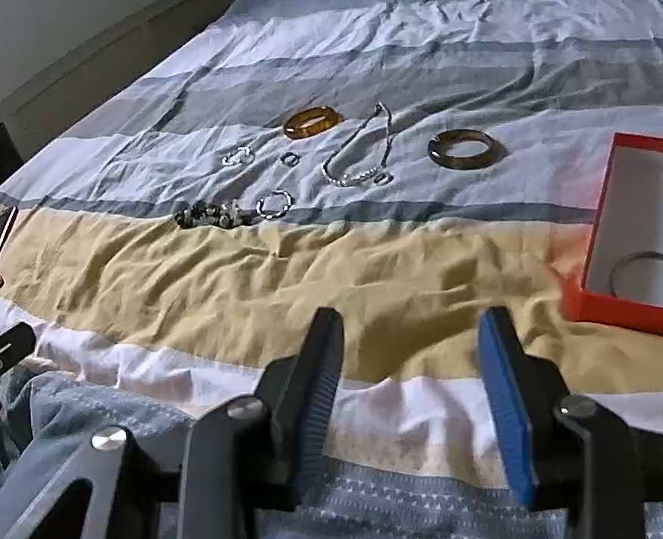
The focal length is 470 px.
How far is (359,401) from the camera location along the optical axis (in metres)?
0.30

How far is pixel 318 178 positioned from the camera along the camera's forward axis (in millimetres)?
509

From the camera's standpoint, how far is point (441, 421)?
27.3 cm

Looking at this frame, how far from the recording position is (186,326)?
403 mm

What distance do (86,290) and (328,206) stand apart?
299mm

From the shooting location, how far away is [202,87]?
83.6 cm

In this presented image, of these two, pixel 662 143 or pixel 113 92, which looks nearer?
pixel 662 143

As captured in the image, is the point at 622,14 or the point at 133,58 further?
the point at 133,58

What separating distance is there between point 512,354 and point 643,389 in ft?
0.75

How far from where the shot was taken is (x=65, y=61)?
1.36 m

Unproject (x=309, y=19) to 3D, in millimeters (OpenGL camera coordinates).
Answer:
(-74, 615, -1045)

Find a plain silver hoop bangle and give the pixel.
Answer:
(652, 279)

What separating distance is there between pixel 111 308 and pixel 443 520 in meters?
0.38

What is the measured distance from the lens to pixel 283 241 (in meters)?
0.45

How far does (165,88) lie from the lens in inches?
35.65

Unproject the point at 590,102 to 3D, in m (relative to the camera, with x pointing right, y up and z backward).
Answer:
(0.314, 0.199, -0.479)

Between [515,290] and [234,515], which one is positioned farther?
[515,290]

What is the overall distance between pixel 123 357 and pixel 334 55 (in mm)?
641

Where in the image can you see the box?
(597, 241)

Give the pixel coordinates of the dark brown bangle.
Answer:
[466, 148]
